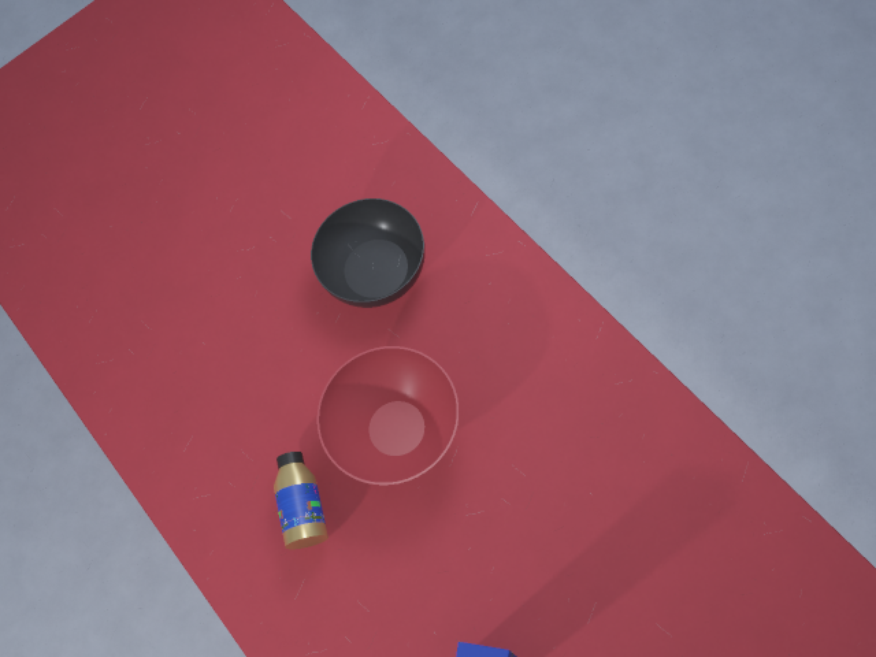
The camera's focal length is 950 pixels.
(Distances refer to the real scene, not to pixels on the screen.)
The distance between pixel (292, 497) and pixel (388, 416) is 5.8 inches.
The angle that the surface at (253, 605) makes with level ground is 0°.
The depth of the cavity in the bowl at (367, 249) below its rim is 2.1 inches.
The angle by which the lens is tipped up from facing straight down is 23°.
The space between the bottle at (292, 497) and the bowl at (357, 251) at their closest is 7.1 inches.
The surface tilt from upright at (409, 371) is 38°.
